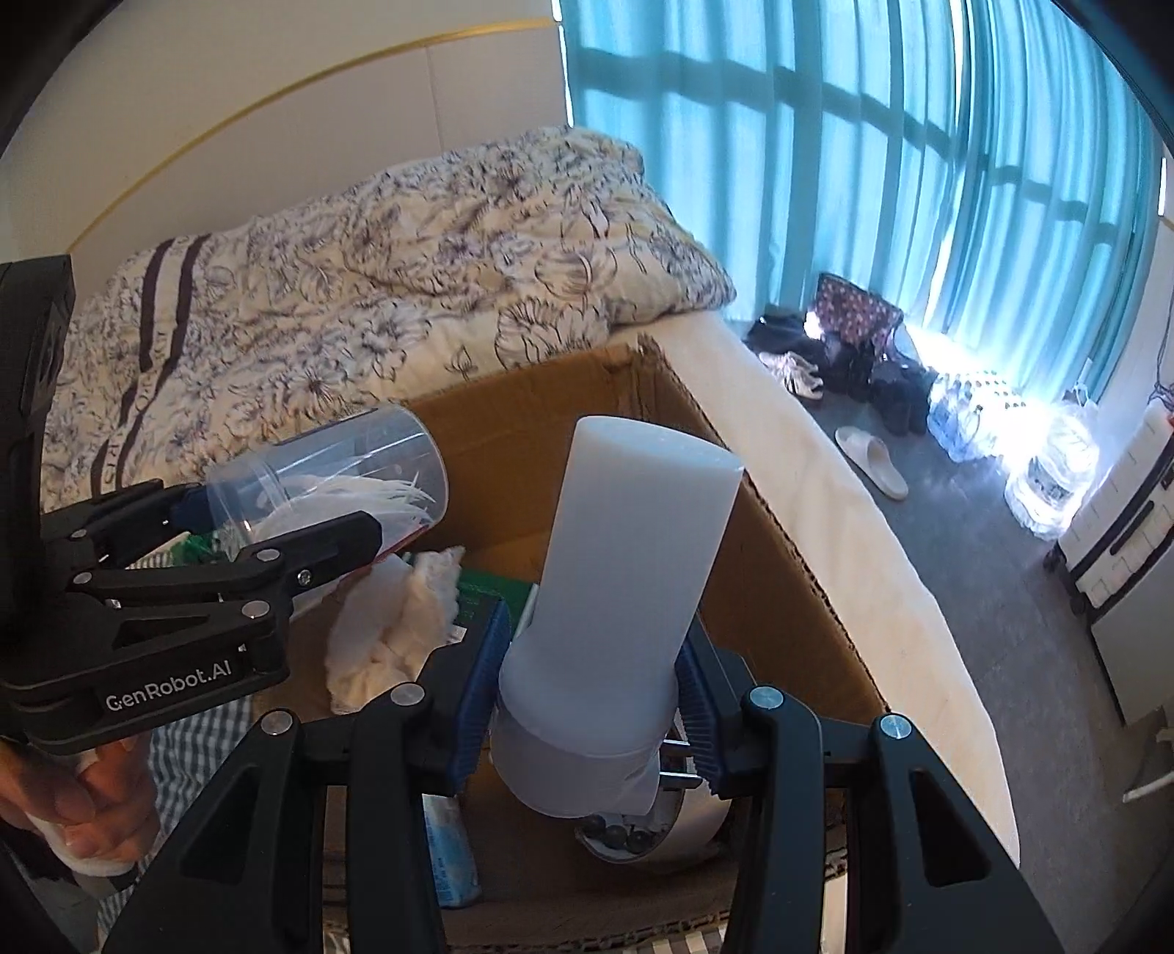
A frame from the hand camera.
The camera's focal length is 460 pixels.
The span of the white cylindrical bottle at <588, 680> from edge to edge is 3.3 centimeters.
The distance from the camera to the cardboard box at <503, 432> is 27.8 centimeters.
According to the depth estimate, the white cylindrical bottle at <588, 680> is 8.9 centimeters from the camera.
